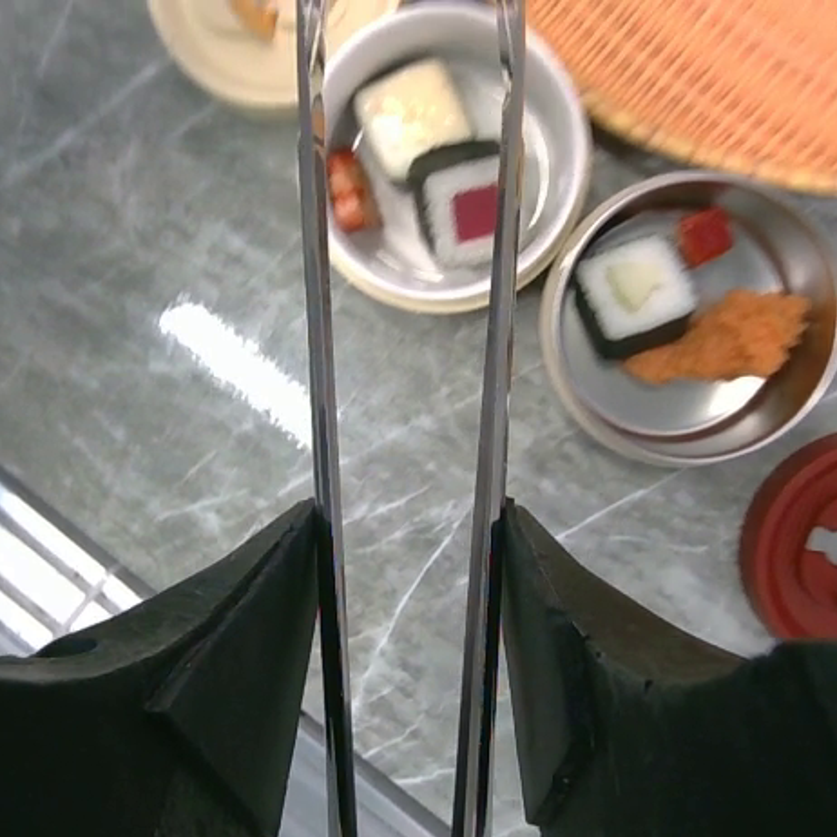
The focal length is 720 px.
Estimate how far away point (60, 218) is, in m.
0.343
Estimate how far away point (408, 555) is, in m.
0.349
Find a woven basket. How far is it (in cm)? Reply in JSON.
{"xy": [801, 95], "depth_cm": 29.1}
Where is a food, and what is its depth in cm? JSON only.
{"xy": [410, 113], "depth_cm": 28.6}
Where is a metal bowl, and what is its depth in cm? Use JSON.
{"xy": [676, 424], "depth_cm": 32.2}
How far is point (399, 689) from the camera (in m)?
0.358
